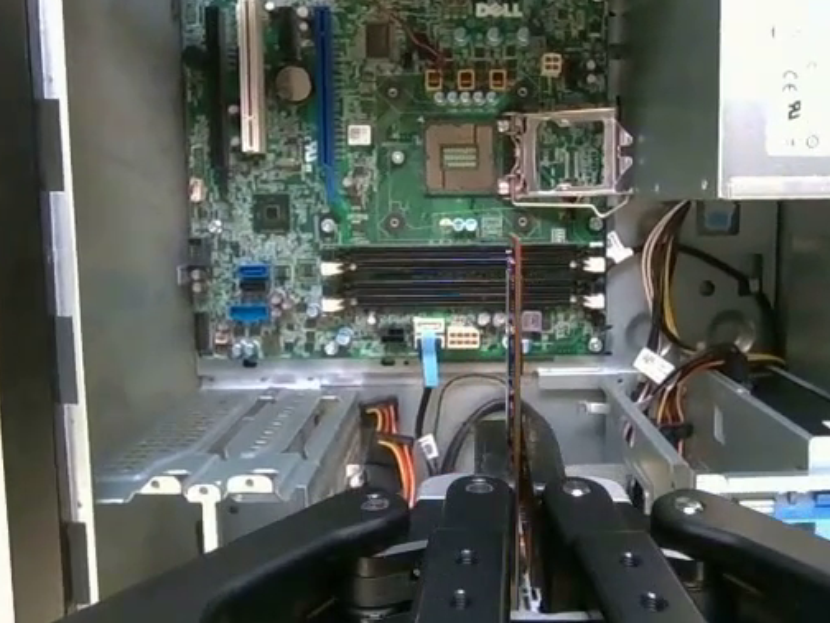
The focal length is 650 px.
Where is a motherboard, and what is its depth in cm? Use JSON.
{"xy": [379, 134], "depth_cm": 37.6}
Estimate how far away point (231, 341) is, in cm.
38.4
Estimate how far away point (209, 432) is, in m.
0.32
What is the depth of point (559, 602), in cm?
10.7
